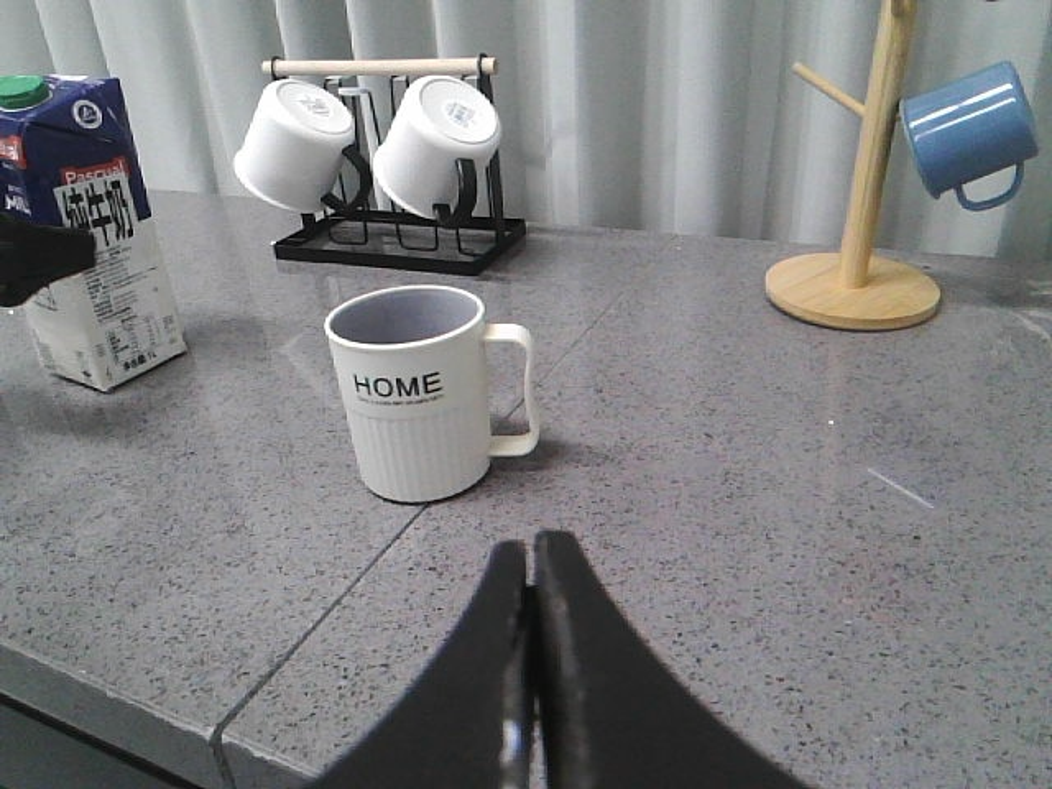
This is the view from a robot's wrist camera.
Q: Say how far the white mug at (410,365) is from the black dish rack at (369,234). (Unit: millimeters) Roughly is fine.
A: 486 mm
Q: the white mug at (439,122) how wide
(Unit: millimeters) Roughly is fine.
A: 83 mm
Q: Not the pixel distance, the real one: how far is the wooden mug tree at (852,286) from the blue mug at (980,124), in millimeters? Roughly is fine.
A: 143 mm
